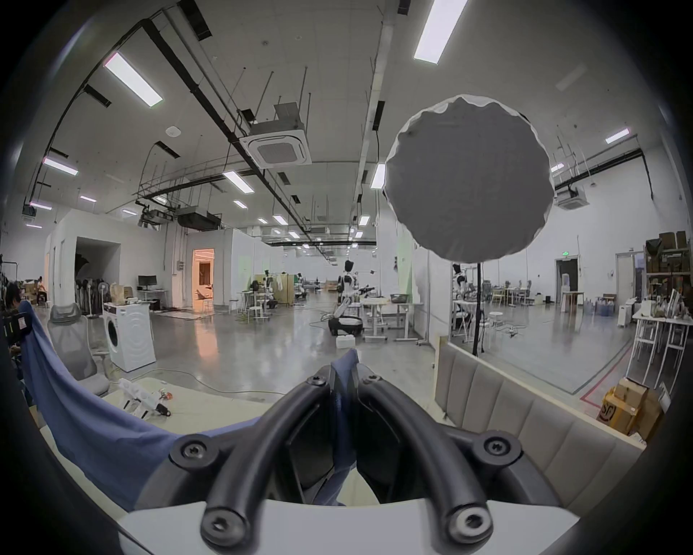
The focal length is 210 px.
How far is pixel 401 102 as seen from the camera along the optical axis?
3.415 metres

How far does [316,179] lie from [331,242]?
2.445 metres

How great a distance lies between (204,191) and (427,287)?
7547 mm

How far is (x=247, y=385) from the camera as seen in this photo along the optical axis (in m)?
1.980

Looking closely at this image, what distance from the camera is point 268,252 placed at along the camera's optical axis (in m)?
7.114

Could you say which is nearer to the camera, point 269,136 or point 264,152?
point 269,136

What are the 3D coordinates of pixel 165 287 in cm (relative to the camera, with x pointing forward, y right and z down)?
(543.1, -643.5, 32.9)

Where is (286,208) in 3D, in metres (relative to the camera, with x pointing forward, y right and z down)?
(6.493, -2.052, -2.360)

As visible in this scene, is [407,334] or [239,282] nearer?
[407,334]

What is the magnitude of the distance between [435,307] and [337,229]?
216.60 inches

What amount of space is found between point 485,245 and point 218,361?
3.387 m

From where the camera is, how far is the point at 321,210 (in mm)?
7759

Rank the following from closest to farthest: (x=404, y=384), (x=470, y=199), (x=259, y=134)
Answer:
(x=470, y=199), (x=404, y=384), (x=259, y=134)

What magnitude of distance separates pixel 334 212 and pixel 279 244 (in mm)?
2448

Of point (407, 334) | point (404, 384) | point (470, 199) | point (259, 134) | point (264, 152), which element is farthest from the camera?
point (407, 334)

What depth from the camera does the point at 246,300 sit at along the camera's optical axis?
6.119m

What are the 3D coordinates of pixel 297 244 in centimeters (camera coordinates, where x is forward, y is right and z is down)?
(715.7, -176.2, -119.5)

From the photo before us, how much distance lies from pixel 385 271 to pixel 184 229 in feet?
24.459

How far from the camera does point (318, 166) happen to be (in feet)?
20.382

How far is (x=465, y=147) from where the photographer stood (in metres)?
0.636

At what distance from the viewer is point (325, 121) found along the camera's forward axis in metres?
4.228

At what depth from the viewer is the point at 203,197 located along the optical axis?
18.717 ft

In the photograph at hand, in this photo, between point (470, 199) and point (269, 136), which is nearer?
point (470, 199)
